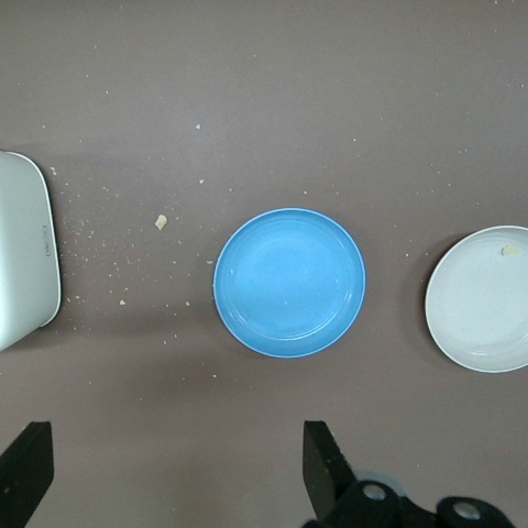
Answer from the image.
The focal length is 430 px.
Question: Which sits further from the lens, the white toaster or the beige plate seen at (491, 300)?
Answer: the beige plate

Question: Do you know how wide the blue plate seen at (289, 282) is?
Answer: 0.199 m

